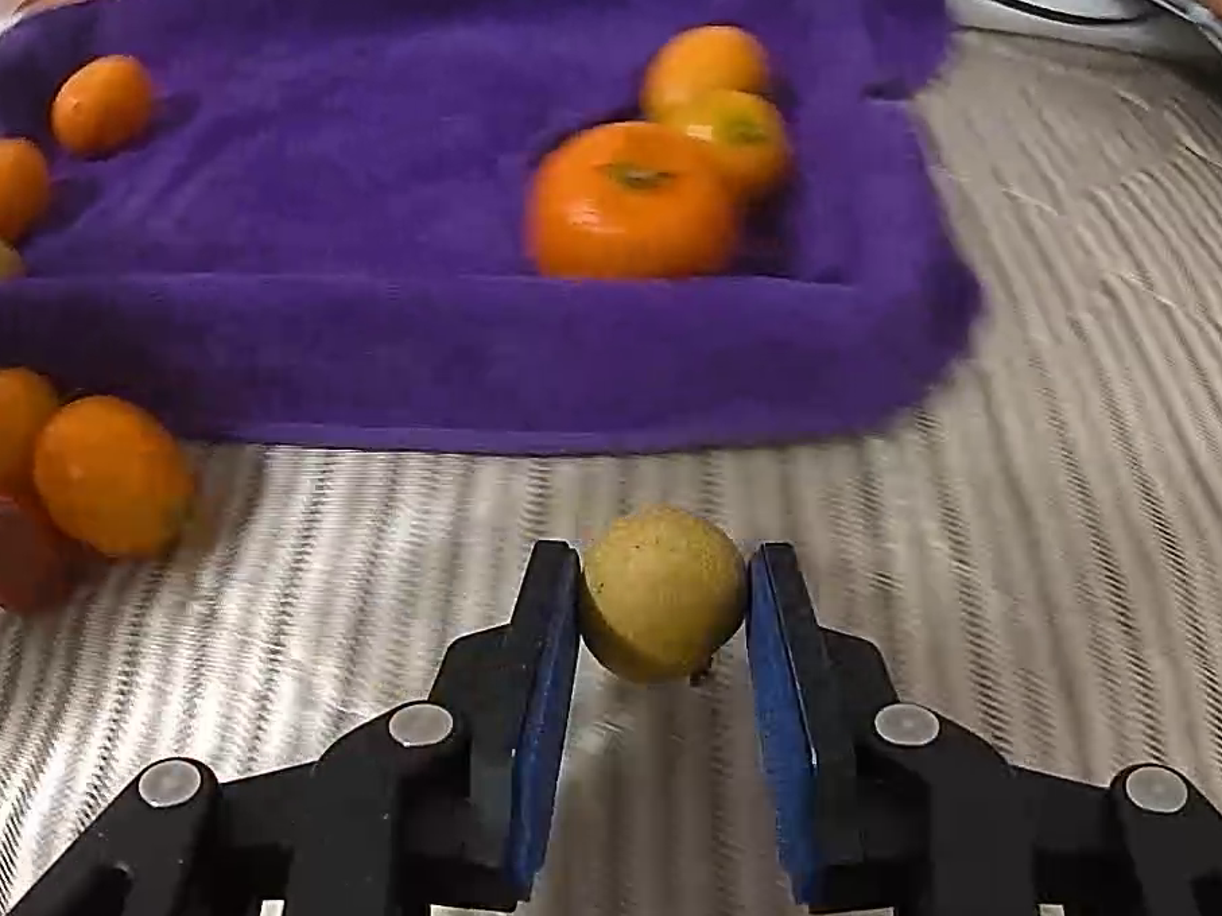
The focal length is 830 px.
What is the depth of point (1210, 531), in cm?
14.8
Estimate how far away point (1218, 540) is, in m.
0.15
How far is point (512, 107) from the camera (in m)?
0.25
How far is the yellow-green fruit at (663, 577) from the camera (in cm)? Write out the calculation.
Physical size: about 2.5 cm
Edge pixels: (663, 505), (663, 682)
Apparent size = 682 - 505 = 177 px
Distance = focal length * physical size / apparent size = 830 * 2.5 / 177 = 11.7 cm
